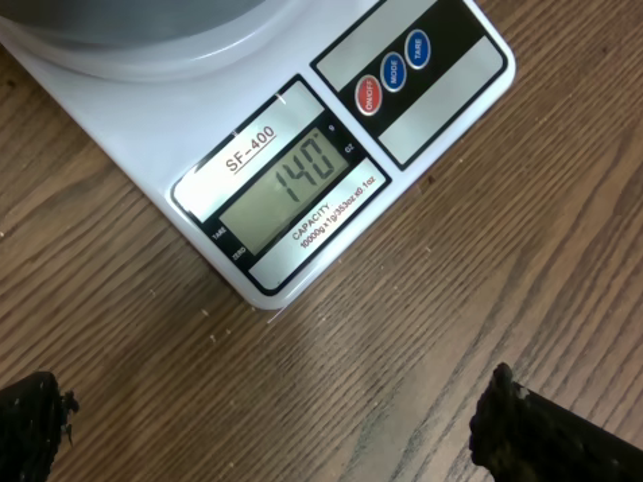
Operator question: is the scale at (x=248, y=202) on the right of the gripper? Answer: No
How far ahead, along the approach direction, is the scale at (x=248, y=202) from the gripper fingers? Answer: 8.4 cm more.
